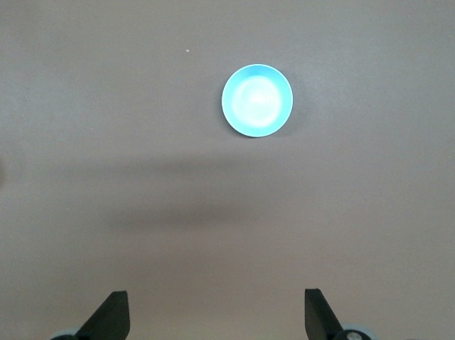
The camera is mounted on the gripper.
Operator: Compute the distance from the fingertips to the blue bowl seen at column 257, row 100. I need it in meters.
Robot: Estimated at 0.438 metres.
